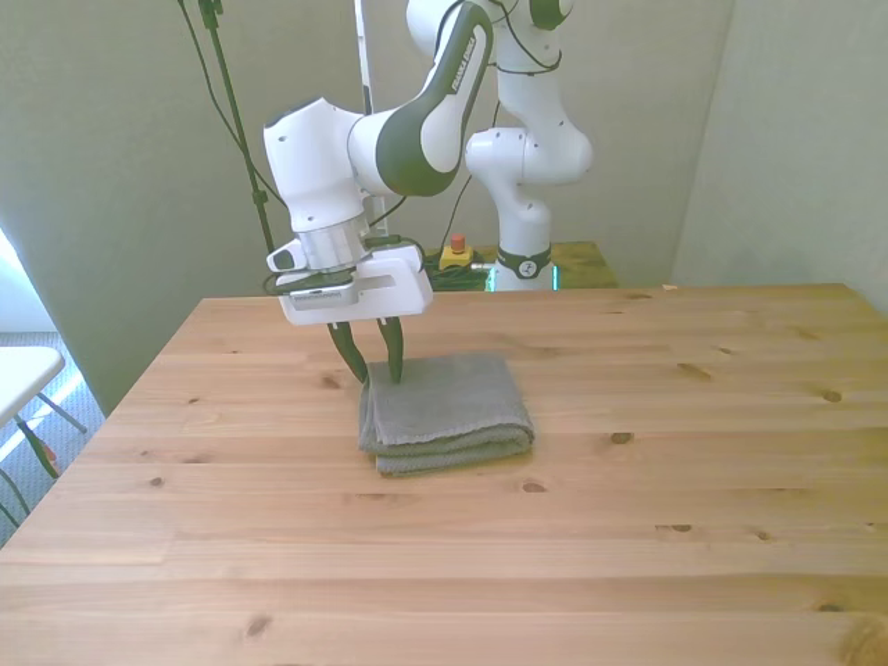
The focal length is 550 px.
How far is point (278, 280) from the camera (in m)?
0.680
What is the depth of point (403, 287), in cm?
63.7
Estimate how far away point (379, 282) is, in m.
0.646
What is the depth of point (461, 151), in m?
0.613
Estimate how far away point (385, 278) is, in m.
0.641
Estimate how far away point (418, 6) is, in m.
0.673
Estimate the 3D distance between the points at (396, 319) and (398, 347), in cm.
4.0
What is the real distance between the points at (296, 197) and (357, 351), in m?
0.225
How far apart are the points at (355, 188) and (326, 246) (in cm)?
8.4
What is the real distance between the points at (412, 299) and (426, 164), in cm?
15.3
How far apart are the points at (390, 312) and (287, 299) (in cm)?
14.1
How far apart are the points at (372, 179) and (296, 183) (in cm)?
8.6
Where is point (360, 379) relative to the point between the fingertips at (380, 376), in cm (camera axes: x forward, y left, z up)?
-0.2, 2.8, -0.4
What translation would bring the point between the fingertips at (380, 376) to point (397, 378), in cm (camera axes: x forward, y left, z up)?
-2.3, -2.4, 0.0
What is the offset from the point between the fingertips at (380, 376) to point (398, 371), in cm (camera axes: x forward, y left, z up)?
-2.1, -2.6, 0.9
